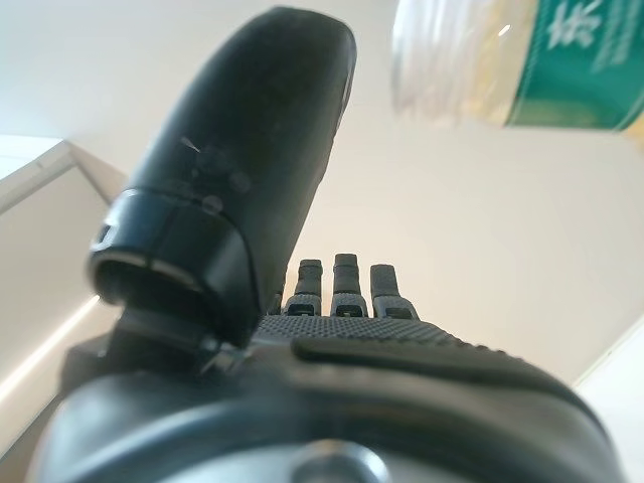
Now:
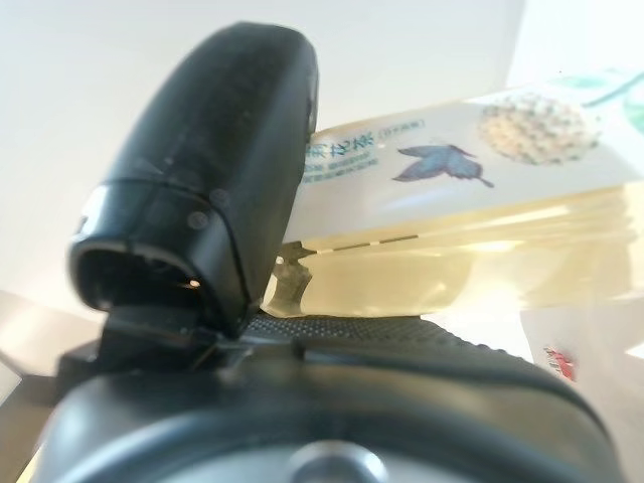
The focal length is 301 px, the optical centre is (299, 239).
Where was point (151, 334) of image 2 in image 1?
on the gripper
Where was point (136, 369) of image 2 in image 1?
on the gripper
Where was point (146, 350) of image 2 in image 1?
on the gripper
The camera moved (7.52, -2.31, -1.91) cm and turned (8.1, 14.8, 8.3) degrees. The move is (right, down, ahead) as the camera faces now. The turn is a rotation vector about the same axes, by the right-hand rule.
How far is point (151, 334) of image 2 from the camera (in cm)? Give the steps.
Match in image 1: it moves with the camera, so can't triangulate
Depth by eye ≈ 5.5 cm
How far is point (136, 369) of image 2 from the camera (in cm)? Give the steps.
Match in image 1: it moves with the camera, so can't triangulate
Depth by eye ≈ 5.6 cm
